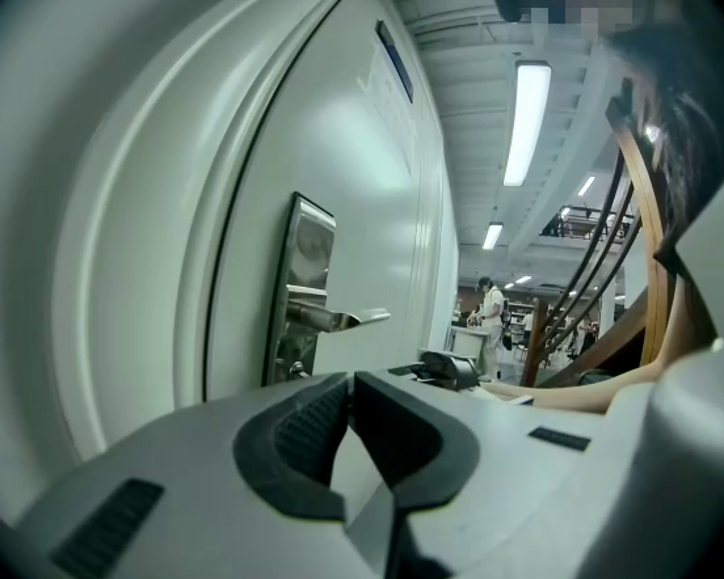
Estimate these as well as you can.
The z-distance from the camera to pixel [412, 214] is 57 cm.
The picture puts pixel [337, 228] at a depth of 27 cm.
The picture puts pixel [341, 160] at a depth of 25 cm.
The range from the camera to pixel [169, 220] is 9 cm.
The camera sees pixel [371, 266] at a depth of 38 cm.
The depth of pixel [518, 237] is 291 cm.
